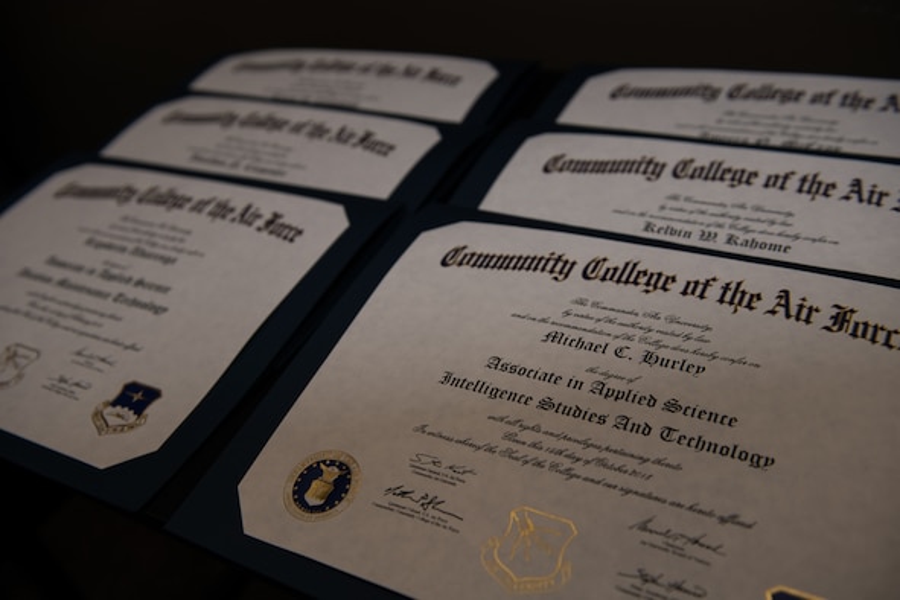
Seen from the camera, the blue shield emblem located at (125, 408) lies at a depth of 52.7cm.
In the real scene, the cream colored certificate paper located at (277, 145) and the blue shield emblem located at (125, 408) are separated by 25.8cm, point to point.
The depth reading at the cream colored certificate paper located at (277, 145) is 70.7cm.
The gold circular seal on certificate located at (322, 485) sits 46.5cm from the camera.
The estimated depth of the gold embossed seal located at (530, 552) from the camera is 42.6cm.
